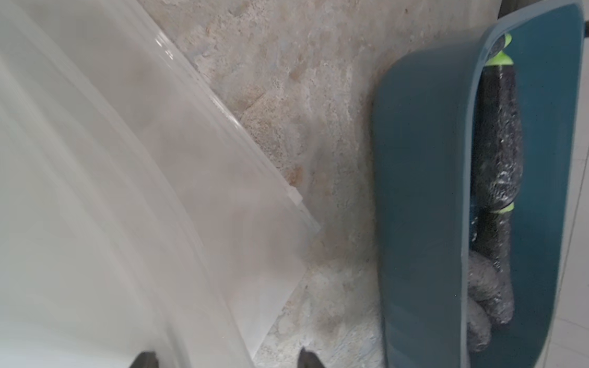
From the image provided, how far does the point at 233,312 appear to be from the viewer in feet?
0.65

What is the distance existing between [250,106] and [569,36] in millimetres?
331

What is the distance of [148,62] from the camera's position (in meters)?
0.14

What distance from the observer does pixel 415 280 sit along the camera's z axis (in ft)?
0.89

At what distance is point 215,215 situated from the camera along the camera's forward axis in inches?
6.97

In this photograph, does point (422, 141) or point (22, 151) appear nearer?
point (22, 151)

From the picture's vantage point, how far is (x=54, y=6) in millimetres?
109

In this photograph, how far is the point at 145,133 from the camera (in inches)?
5.58

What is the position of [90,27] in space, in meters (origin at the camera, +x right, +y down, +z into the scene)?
(-0.078, -0.056, 0.119)

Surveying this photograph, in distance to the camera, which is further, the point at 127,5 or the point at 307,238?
the point at 307,238

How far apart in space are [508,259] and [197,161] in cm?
39.5

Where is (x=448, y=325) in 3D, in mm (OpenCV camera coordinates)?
(99, 87, 262)

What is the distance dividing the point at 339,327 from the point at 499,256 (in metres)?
0.23

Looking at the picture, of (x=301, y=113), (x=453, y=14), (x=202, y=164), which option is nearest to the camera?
(x=202, y=164)

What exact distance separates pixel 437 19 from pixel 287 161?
196mm

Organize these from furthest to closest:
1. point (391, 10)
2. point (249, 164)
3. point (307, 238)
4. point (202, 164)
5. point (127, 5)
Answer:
point (391, 10) → point (307, 238) → point (249, 164) → point (202, 164) → point (127, 5)

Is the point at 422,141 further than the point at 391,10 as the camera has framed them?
No

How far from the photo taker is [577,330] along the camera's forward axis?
24.99 inches

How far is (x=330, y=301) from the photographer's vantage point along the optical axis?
0.877ft

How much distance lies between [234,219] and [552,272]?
16.24 inches

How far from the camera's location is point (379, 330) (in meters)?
0.33

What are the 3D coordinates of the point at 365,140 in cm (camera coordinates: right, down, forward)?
(4.8, -3.0, 26.6)

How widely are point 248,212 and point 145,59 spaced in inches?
3.65
